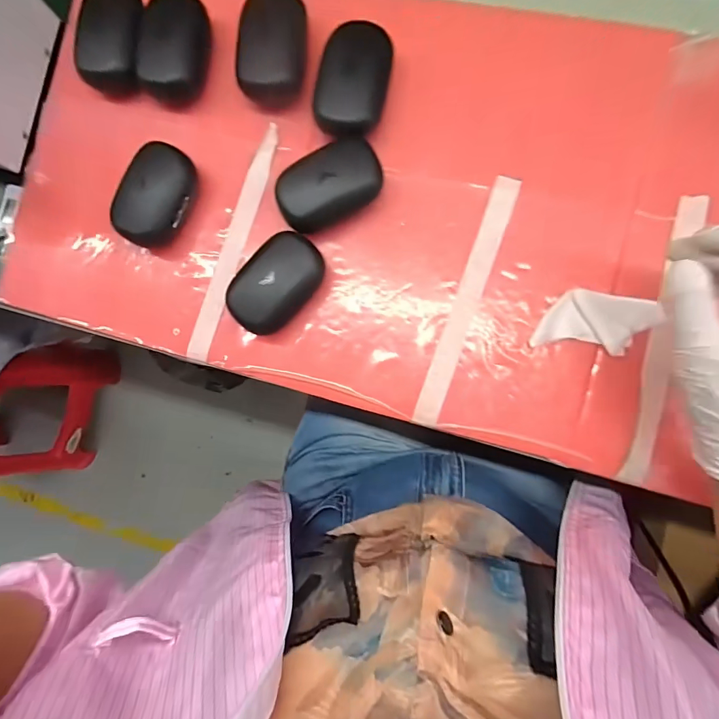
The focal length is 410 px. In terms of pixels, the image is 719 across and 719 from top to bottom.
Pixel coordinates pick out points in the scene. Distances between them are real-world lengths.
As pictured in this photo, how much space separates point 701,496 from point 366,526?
0.24 m

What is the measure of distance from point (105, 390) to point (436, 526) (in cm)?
114.5

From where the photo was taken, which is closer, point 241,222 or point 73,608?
point 73,608

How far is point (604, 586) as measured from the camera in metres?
0.23

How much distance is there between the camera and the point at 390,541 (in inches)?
11.18

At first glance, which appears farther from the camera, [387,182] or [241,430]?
[241,430]

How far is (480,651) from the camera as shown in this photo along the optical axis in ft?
0.67

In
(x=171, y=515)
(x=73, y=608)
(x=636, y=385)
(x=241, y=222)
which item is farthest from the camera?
(x=171, y=515)

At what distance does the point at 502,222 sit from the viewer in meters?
0.34

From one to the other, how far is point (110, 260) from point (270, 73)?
21.5 centimetres

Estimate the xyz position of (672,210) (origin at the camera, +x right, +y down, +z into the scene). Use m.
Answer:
(0.236, -0.112, 0.328)

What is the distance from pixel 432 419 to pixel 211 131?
12.25 inches

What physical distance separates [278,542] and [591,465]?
9.68 inches

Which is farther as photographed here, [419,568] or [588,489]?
[588,489]

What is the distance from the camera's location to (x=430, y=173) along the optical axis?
0.34 metres

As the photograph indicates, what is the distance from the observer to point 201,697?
19.0cm

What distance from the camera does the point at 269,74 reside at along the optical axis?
33.9cm

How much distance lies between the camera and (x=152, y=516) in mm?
1122

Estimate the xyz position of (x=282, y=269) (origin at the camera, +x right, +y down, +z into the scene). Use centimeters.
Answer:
(-6.2, -7.0, 31.9)

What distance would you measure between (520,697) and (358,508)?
0.22m

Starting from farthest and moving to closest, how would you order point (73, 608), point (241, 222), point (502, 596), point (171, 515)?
point (171, 515) > point (241, 222) > point (73, 608) > point (502, 596)

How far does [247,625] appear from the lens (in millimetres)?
224

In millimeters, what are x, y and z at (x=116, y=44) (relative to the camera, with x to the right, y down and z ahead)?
(-205, -262, 337)
